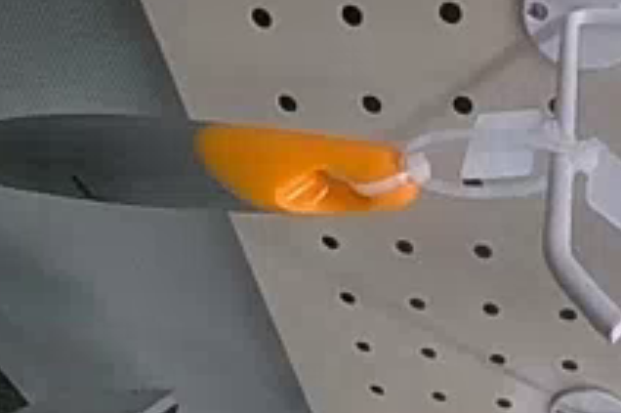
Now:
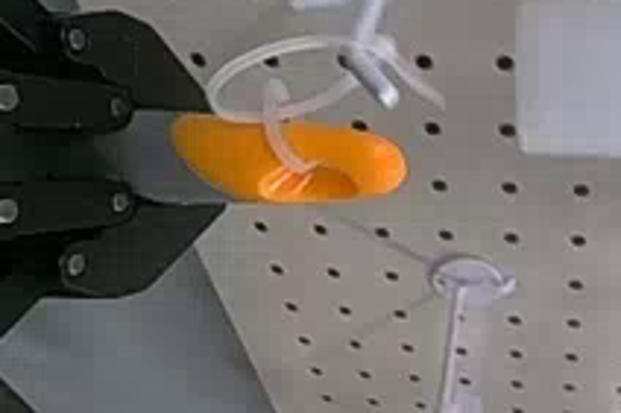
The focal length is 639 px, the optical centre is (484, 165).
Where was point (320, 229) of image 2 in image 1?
[429, 352]
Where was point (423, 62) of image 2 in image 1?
hidden
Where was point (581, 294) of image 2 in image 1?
out of view
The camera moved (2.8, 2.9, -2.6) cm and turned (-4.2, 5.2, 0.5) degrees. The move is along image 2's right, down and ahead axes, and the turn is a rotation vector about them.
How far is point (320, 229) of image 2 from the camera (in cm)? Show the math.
In image 1: (429, 352)
Lens distortion: small
With the camera's turn undone = (429, 352) rotated by (4.2, -5.2, -0.5) degrees = (373, 305)
Parallax in y = 305 - 229 = 76 px
Pixels from centre = 305 - 165 = 140 px
Depth = (focal length * move down - pixels from centre * move ahead) / parallax = (639 * 2.9 - 140 * (-2.6)) / 76 = (1853.1 - (-364)) / 76 = 2217.1 / 76 = 29.2 cm
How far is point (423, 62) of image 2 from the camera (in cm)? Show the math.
In image 1: hidden, so can't triangulate
Depth by eye ≈ 22.9 cm
